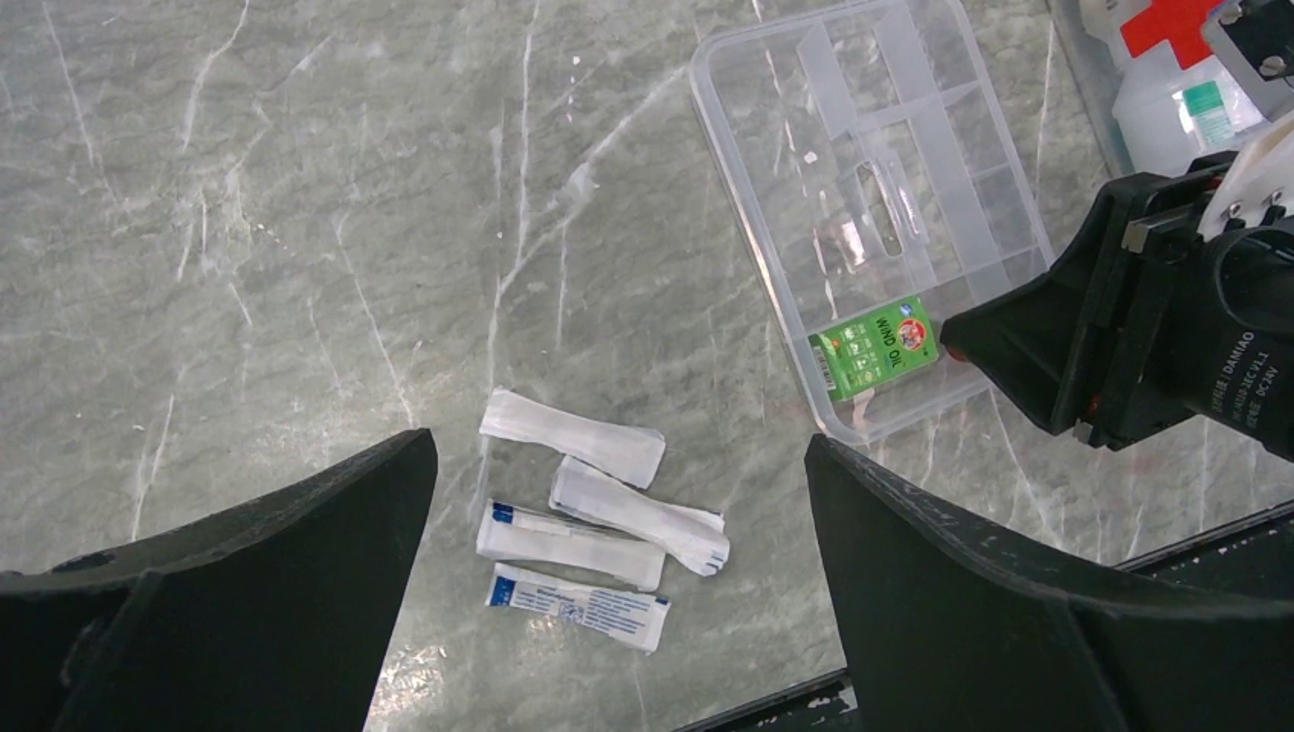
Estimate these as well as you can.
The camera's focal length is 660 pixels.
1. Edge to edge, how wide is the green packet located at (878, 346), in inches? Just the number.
1.3
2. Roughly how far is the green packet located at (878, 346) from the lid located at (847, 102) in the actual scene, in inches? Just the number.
5.3
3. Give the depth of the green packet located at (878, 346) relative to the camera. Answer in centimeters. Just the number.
31.8
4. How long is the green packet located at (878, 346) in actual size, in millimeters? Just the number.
60
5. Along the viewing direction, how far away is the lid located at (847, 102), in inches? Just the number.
13.7
